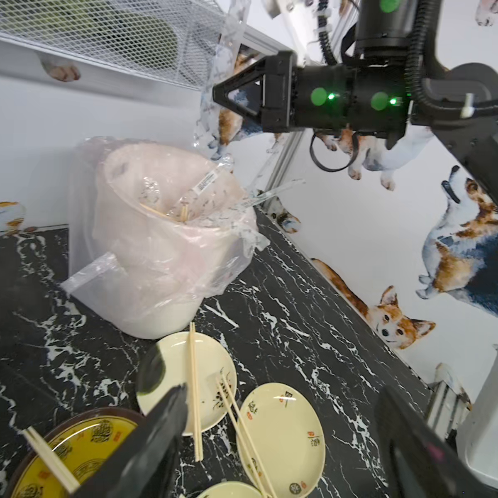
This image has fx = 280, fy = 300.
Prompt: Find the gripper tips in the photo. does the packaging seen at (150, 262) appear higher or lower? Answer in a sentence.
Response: In the photo, the packaging seen at (150, 262) appears higher than the gripper tips.

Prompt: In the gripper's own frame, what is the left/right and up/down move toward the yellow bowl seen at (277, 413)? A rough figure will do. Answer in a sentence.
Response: You'd go 11 mm to the left and 358 mm down.

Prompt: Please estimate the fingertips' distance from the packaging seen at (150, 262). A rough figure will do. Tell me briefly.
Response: Close to 274 mm.

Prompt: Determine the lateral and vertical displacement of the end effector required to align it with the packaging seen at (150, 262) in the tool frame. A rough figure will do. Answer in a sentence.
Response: To line the gripper up with the packaging seen at (150, 262) in its own frame, it should move 154 mm to the left and 74 mm down.

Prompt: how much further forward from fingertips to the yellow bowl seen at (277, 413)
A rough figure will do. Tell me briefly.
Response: 231 mm ahead.

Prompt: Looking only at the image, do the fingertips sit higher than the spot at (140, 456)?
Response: Yes.

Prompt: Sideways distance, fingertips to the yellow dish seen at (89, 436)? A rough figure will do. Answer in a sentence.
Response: I'd say 236 mm to the left.

